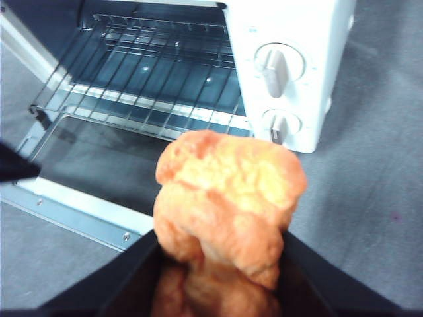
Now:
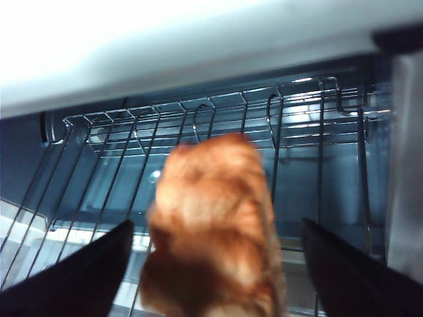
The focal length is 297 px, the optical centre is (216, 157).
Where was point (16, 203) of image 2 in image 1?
[56, 59]
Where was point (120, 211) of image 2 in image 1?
[119, 84]
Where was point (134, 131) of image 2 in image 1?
[138, 36]
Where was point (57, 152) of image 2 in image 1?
[86, 36]
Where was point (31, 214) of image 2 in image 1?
[64, 71]
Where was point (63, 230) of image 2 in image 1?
[83, 86]
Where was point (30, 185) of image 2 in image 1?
[66, 52]
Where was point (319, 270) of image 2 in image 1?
on the gripper
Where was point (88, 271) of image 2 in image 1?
on the gripper
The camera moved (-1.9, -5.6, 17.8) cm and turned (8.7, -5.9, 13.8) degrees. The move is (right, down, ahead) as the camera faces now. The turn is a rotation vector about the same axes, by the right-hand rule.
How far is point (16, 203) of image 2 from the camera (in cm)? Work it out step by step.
Match in image 1: (56, 59)
Lens distortion: small
Corrected for the turn = (56, 59) rotated by (-8.7, 5.9, -13.8) degrees = (85, 144)
Disparity in x = 85 - 16 = 69 px
Pixels from centre = 85 - 216 = -131 px
Depth = (focal length * move right - pixels from centre * move ahead) / disparity = (297 * (-1.9) - (-131) * 17.8) / 69 = (-564.3 - (-2331.8)) / 69 = 1767.5 / 69 = 25.6 cm
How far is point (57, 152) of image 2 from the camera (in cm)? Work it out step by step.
Match in image 1: (86, 36)
Lens distortion: small
Corrected for the turn = (86, 36) rotated by (-8.7, 5.9, -13.8) degrees = (107, 117)
Disparity in x = 107 - 57 = 50 px
Pixels from centre = 107 - 216 = -109 px
Depth = (focal length * move right - pixels from centre * move ahead) / disparity = (297 * (-1.9) - (-109) * 17.8) / 50 = (-564.3 - (-1940.2)) / 50 = 1375.9 / 50 = 27.5 cm
